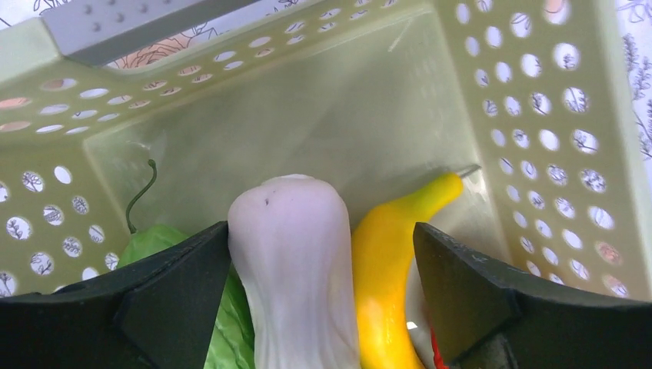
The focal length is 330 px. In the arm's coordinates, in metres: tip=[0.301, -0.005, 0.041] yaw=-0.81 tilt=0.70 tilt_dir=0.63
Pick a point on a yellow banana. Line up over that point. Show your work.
Yellow banana: at (381, 242)
Where the gripper would land: (322, 229)
Gap right in the picture ≈ 0.027 m
Gap up in the picture ≈ -0.008 m
Picture right, in the arm's axes = (cos(yaw), sin(yaw)) = (cos(-0.81), sin(-0.81)) = (0.689, -0.724)
Picture up, in the arm's axes = (-sin(yaw), cos(yaw)) = (0.724, 0.689)
Move = gap right * picture right + gap up * picture up = 0.027 * (0.689, -0.724) + (-0.008) * (0.724, 0.689) = (0.013, -0.025) m
Target = tip + move = (0.301, -0.005) + (0.013, -0.025) = (0.314, -0.030) m
Distance to move = sqrt(0.013^2 + (-0.025)^2) = 0.028 m
Lined up before the move (within 0.02 m)? 0.028 >= 0.02, so no
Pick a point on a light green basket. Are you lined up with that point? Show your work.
Light green basket: at (365, 94)
Where the gripper would land: (322, 229)
Gap right in the picture ≈ 0.024 m
Gap up in the picture ≈ 0.063 m
Picture right, in the arm's axes = (cos(yaw), sin(yaw)) = (cos(-0.81), sin(-0.81)) = (0.689, -0.724)
Picture up, in the arm's axes = (-sin(yaw), cos(yaw)) = (0.724, 0.689)
Move = gap right * picture right + gap up * picture up = 0.024 * (0.689, -0.724) + 0.063 * (0.724, 0.689) = (0.062, 0.026) m
Target = tip + move = (0.301, -0.005) + (0.062, 0.026) = (0.363, 0.021) m
Distance to move = sqrt(0.062^2 + 0.026^2) = 0.067 m
Lined up (within 0.02 m)? 0.067 >= 0.02, so no
